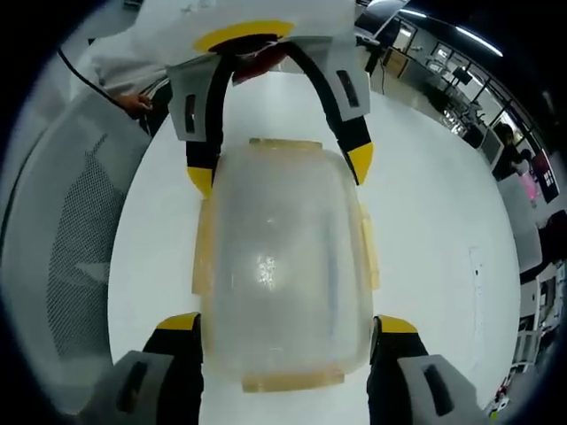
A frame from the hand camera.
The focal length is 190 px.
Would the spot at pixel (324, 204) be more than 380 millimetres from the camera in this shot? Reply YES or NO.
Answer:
NO
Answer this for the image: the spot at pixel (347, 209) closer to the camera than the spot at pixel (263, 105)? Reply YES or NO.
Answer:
YES
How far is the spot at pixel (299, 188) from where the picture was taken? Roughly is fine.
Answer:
173 millimetres
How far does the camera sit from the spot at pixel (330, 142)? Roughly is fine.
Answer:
257 millimetres
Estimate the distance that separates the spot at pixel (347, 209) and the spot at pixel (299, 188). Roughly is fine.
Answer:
51 millimetres
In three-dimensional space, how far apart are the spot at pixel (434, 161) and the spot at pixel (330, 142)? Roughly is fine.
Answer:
270 millimetres
